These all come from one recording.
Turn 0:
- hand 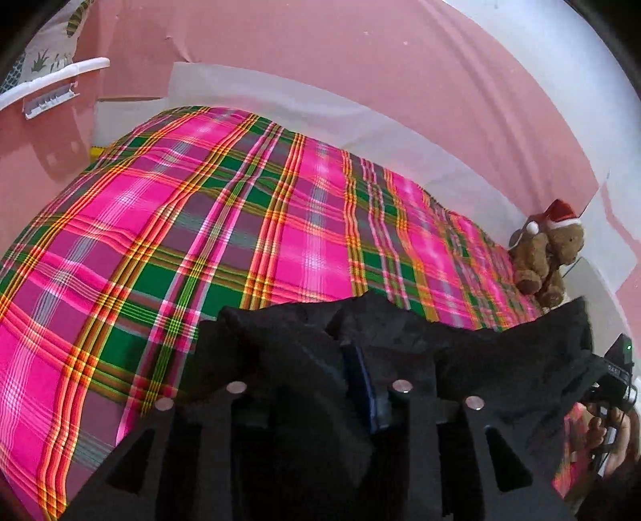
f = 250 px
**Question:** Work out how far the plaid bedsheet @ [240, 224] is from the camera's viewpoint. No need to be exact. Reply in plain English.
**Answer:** Roughly 31 centimetres from the viewpoint.

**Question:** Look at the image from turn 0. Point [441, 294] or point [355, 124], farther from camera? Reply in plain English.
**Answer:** I think point [355, 124].

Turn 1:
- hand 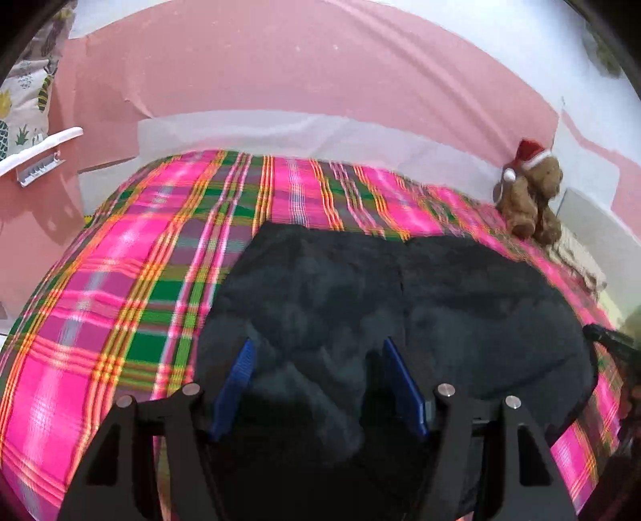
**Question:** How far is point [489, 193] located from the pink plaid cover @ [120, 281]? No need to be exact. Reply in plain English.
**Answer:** approx 121 centimetres

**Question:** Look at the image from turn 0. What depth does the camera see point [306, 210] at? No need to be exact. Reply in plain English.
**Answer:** It's 39 centimetres away.

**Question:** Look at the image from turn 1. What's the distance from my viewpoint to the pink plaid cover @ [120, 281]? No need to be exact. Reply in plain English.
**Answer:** Approximately 22 centimetres.

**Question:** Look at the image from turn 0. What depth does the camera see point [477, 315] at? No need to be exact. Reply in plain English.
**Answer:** 43 centimetres or so.

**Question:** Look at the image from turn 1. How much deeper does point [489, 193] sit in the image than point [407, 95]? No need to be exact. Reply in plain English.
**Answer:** 24 centimetres behind.

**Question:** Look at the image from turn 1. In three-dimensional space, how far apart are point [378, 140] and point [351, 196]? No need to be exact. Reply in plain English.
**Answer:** About 31 centimetres apart.

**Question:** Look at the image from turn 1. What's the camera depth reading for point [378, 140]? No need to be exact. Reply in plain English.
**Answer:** That's 69 centimetres.

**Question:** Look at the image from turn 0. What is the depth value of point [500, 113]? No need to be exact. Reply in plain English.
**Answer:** 48 centimetres, roughly.

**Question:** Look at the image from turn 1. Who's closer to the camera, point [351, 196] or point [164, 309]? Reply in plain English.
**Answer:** Point [164, 309] is nearer the lens.

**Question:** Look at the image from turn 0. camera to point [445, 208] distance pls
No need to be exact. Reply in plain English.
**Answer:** Looks like 76 centimetres.

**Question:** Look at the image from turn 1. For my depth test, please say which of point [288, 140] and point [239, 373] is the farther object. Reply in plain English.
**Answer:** Point [288, 140], it's more distant.

